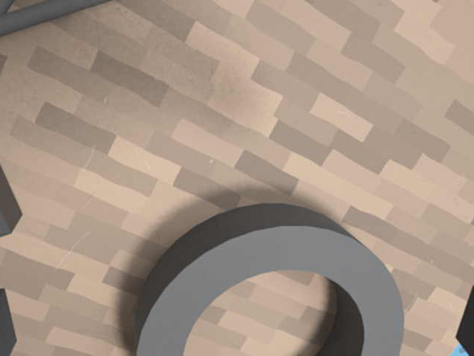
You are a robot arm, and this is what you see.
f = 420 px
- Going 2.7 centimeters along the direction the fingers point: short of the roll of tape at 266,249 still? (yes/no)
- yes
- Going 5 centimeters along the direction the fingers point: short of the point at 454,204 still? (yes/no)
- yes
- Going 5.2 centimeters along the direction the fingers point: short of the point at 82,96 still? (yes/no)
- yes
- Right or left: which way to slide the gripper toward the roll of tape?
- Compared with the jaws, the roll of tape is off to the right.
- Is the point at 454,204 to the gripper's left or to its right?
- To reach the point at 454,204, the hand has to go right.
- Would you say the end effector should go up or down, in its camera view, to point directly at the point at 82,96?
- To point right at the point at 82,96, the image-frame shift for the gripper is up.
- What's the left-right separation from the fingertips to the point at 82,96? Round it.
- The off-center distance of the point at 82,96 from the gripper centerline is 5 centimeters left.
